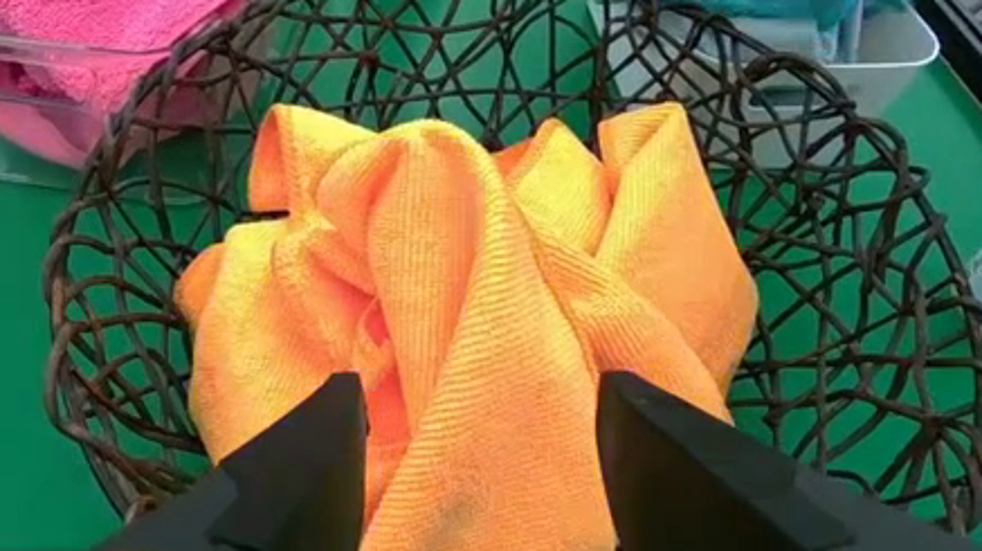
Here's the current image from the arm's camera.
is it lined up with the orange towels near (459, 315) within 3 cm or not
Yes.
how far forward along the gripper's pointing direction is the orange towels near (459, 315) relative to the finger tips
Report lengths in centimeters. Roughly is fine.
8 cm.
